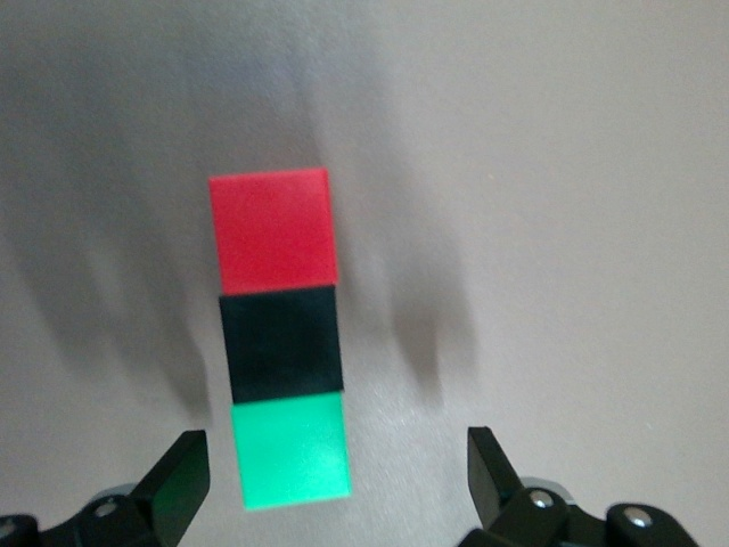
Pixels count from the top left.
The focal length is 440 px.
Input: Left or right: where is the red cube at (273,228) relative to the jaws?
Output: Left.
Input: Estimate the left/right move needed to align the gripper with the black cube at (280,342).
Output: Left 1.6 centimetres.
Input: Must the jaws be moved left so they line up with the green cube at (289,450)? (yes/no)
Output: Yes.
